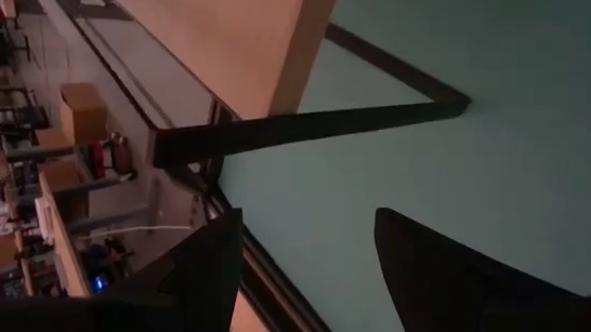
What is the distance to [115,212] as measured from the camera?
2.90 meters

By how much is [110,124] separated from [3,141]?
7.611 feet

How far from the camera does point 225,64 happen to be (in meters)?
0.11

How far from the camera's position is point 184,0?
0.406 feet

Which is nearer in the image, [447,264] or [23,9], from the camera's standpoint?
[447,264]

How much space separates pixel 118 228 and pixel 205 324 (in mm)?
3374

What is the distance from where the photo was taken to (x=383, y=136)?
0.24m

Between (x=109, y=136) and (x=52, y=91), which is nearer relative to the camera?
(x=109, y=136)

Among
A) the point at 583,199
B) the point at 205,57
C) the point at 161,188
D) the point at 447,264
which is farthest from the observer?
the point at 161,188

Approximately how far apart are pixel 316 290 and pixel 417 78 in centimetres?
20.2

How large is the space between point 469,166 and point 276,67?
15.4 cm

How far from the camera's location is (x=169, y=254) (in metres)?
0.07

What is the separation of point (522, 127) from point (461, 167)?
3.8 cm

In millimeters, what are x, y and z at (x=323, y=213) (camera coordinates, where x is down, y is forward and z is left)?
(40, 296, -23)

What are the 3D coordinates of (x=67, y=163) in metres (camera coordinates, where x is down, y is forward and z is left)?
(-0.020, 3.309, 2.237)

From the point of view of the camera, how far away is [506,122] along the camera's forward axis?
0.19 m

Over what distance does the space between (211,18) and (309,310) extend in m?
0.28

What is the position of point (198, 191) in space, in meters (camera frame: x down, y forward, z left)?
(0.031, 0.411, 0.115)

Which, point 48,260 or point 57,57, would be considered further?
point 57,57

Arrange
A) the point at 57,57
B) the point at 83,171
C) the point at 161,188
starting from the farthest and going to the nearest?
1. the point at 57,57
2. the point at 83,171
3. the point at 161,188

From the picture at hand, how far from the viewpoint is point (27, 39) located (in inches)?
195.66

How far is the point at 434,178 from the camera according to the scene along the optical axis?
0.22 metres

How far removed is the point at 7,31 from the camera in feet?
16.91
